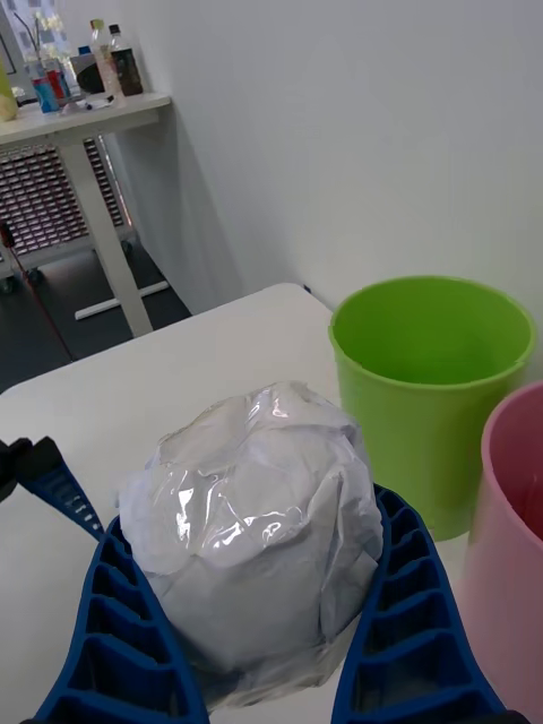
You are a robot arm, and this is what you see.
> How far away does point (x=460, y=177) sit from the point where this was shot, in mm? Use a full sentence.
Along the camera's viewing axis, point (x=460, y=177) is 464 millimetres out.
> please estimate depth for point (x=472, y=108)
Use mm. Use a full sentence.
Measured from the camera, point (x=472, y=108) is 423 millimetres away.
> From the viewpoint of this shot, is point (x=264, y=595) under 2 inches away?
no
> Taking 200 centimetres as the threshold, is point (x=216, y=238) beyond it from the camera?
no
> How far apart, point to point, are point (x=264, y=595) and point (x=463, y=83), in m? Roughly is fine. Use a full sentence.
From point (x=264, y=595) to point (x=463, y=83) it is 0.50 metres.
